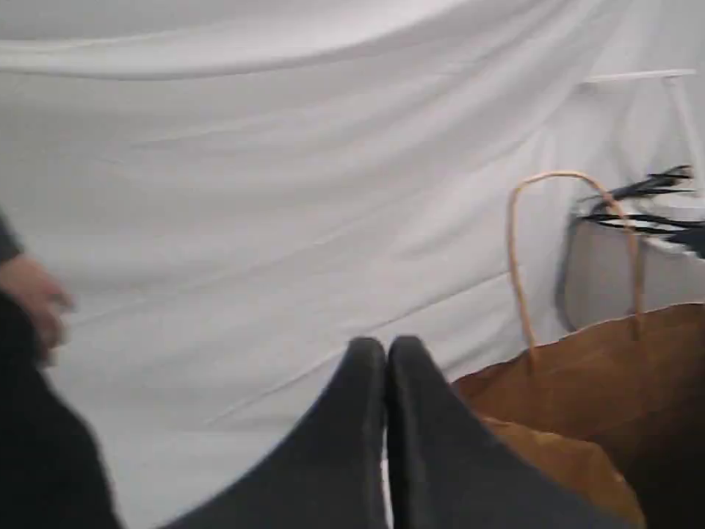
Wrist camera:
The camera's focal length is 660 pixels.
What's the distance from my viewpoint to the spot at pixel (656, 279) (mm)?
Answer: 1414 mm.
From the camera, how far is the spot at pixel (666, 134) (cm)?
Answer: 163 cm.
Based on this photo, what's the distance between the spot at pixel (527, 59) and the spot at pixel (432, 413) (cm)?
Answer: 124 cm.
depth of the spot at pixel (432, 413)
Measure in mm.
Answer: 89 mm.
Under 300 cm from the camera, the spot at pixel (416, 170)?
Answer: Yes.
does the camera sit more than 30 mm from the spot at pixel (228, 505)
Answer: Yes.
